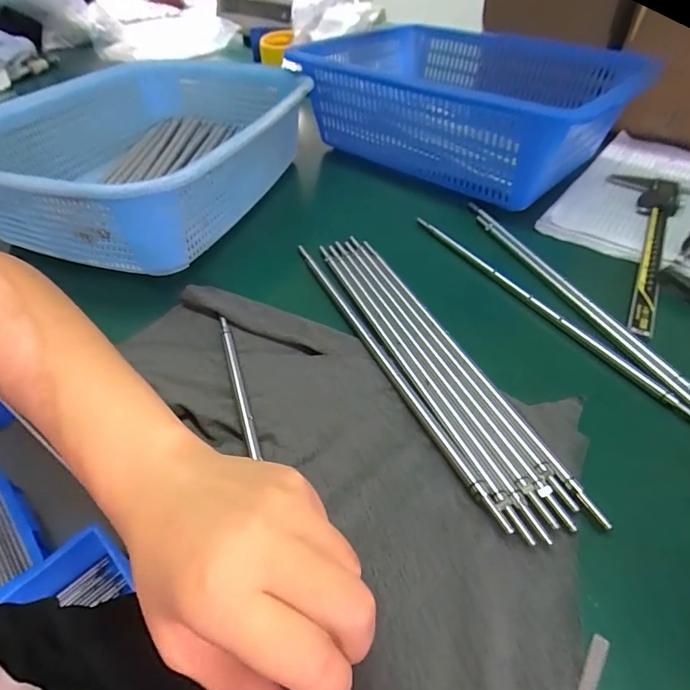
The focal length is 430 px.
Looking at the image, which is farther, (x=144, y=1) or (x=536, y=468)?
(x=144, y=1)

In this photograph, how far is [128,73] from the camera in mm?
472

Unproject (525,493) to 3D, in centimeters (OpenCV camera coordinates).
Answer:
(9.2, 7.6, 21.9)

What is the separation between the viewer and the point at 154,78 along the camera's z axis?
485mm

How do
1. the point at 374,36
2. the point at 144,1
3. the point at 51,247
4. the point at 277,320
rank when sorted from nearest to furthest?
the point at 277,320
the point at 51,247
the point at 374,36
the point at 144,1

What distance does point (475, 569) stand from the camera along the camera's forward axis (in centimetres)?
19.7

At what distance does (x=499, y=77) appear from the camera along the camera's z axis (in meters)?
0.519

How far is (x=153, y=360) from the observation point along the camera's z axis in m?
0.289

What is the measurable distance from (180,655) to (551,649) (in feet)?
0.493

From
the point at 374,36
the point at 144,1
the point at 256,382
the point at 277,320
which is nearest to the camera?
the point at 256,382

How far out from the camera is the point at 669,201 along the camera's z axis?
42.8 cm

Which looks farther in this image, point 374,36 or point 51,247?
point 374,36

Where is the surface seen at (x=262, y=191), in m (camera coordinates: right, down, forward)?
(-0.088, -0.164, 0.456)

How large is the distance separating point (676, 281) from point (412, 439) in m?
0.269

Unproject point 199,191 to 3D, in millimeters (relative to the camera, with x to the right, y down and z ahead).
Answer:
(-110, -115, 322)

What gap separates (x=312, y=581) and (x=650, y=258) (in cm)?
39.0

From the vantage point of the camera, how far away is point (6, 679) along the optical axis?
0.250m

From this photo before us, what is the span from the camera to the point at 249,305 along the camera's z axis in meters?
0.316

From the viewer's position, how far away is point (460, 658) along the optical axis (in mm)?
174

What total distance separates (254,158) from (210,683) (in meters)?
0.383

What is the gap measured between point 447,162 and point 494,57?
0.177 metres

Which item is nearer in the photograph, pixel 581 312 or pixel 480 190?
pixel 581 312

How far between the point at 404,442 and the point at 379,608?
3.34 inches
